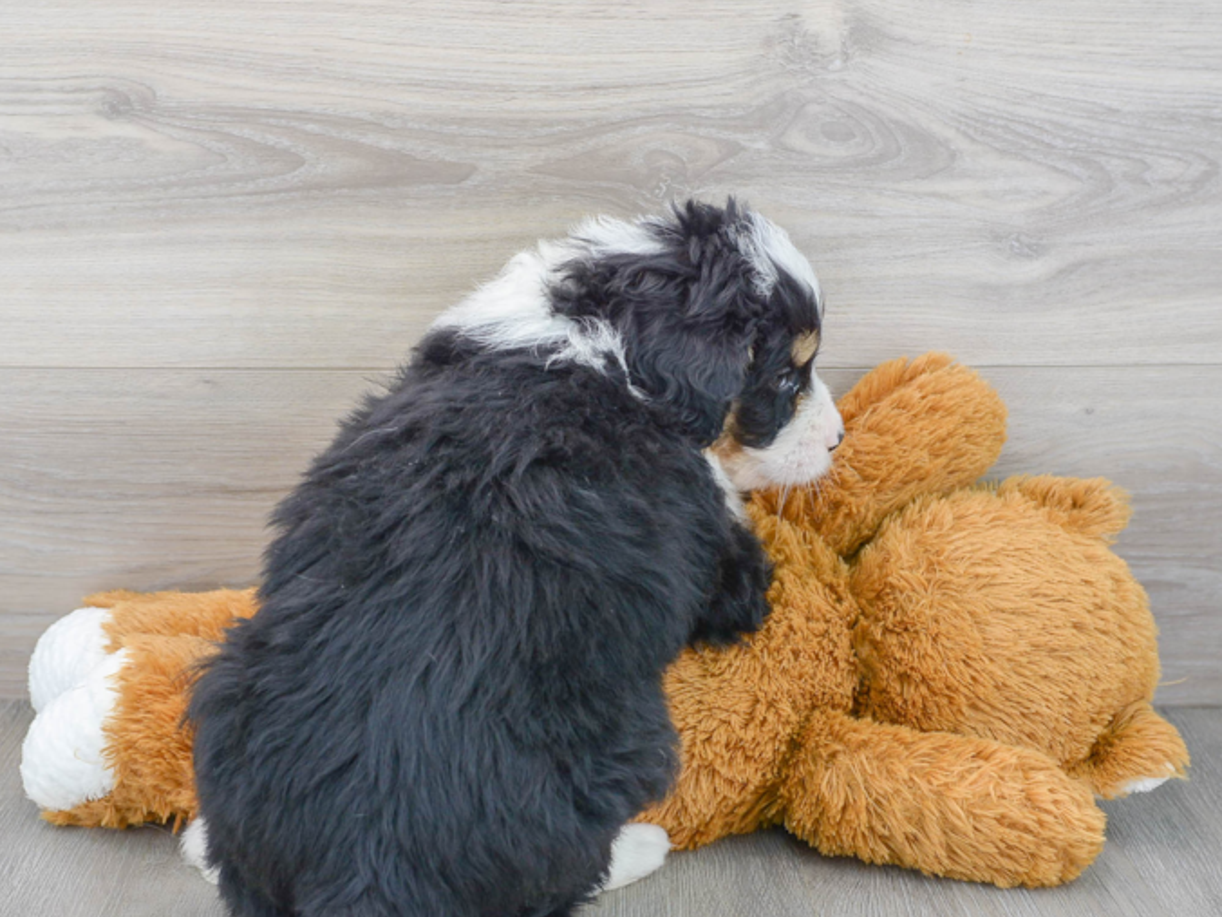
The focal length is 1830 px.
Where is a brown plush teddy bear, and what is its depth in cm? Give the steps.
Location: (808, 717)
Edges: (31, 726), (1152, 635)
Apparent size = sqrt((1152 - 31)^2 + (726 - 635)^2) = 1125 px
True size ≈ 48.0 cm
Depth = focal length * true size / apparent size = 1830 * 48.0 / 1125 = 78.1 cm
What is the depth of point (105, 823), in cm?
80.7
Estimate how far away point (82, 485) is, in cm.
88.6
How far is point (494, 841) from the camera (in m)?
0.660
